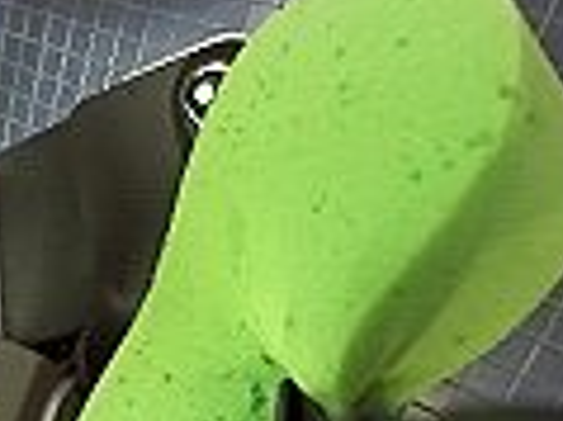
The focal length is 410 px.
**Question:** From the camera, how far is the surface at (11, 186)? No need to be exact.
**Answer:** 0.47m

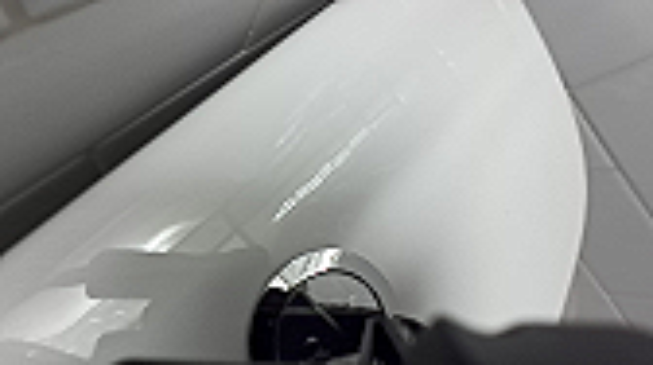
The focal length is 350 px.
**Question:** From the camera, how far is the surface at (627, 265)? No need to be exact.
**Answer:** 0.35m

